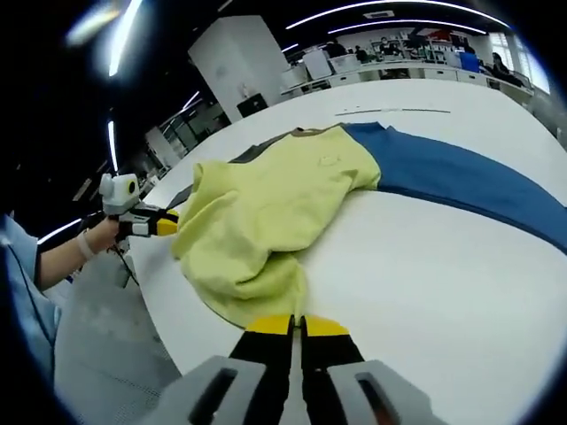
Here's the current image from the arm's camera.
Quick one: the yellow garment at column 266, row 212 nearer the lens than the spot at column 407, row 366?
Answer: Nope
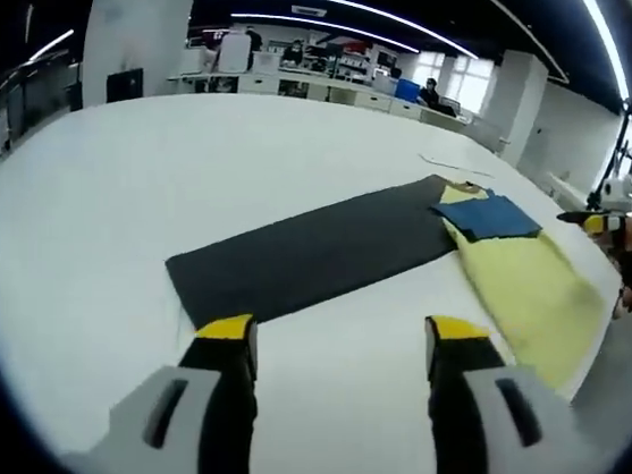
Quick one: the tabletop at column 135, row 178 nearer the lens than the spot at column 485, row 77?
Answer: Yep
